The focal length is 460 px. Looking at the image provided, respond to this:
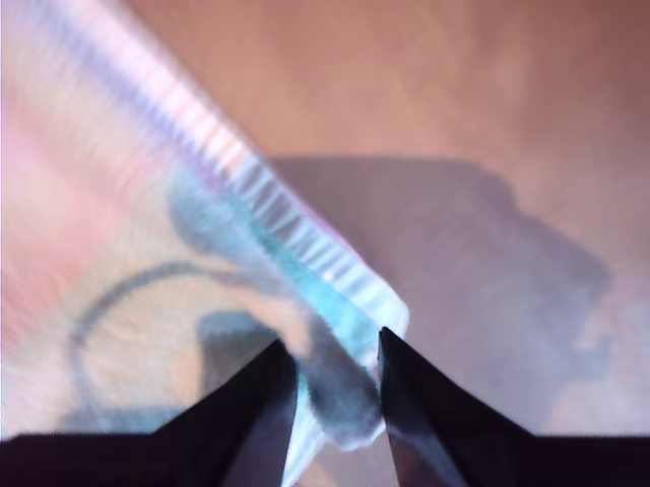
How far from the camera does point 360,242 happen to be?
162 millimetres

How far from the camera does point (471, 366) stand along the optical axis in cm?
18.1

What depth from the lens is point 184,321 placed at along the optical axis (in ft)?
0.50

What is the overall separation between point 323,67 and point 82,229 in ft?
0.29

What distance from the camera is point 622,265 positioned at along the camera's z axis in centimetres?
18.7

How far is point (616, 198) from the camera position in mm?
181

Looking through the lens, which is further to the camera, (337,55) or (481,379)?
(481,379)

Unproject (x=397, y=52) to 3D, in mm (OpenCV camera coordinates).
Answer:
(22, -64, 151)

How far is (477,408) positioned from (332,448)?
103 millimetres

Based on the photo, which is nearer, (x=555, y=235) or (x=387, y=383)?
(x=387, y=383)

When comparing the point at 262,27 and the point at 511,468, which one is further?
the point at 262,27

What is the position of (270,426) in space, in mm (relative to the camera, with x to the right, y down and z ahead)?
(-13, 37, 95)

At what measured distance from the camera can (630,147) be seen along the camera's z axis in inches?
6.99

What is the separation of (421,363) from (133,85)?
11.3 cm

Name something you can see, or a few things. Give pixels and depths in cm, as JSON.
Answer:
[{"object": "towel", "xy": [153, 233], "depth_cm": 14.5}]

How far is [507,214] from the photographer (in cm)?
17.2

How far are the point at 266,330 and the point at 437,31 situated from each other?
0.378 feet

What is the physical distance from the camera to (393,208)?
0.16 m
